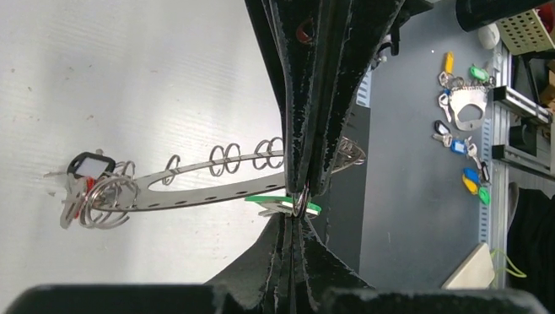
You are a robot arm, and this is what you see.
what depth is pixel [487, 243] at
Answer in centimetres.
Somewhere near 69.8 centimeters.
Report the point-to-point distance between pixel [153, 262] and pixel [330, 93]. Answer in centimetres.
Straight line: 30.0 centimeters.
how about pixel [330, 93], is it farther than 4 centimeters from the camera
yes
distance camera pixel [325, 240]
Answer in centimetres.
It's 46.2 centimeters away.
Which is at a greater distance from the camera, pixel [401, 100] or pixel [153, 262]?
The more distant is pixel [401, 100].
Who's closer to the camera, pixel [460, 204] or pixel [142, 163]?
I'd say pixel [142, 163].
